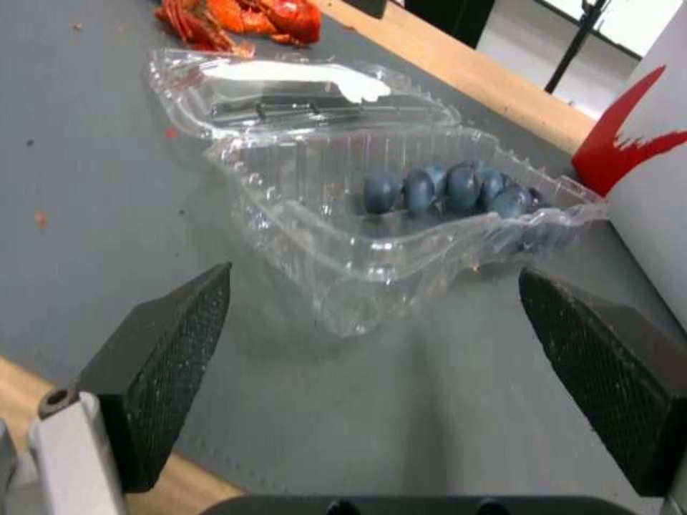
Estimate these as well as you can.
Of the spot at pixel (x=466, y=23) and the takeout container at pixel (x=400, y=214), which is a longer way from the camera? -> the spot at pixel (x=466, y=23)
Depth check: is the spot at pixel (x=590, y=104) in front of the blueberries at pixel (x=458, y=188) from the camera's point of view? -> no
Looking at this photo, is the spot at pixel (x=95, y=177) farther from the camera than the spot at pixel (x=167, y=332)? -> yes
How far off is the blueberries at pixel (x=458, y=188) from the spot at pixel (x=167, y=332)? -> about 170 mm
Nearer to camera: the spot at pixel (x=513, y=134), or the spot at pixel (x=580, y=453)? -> the spot at pixel (x=580, y=453)
What is the depth value of the spot at pixel (x=235, y=223)? -> about 155 mm
Please estimate how far the spot at pixel (x=513, y=134) lies from the spot at pixel (x=580, y=453). -> about 301 mm
Next, the distance between the takeout container at pixel (x=400, y=214) and the spot at pixel (x=235, y=223). -> about 92 mm
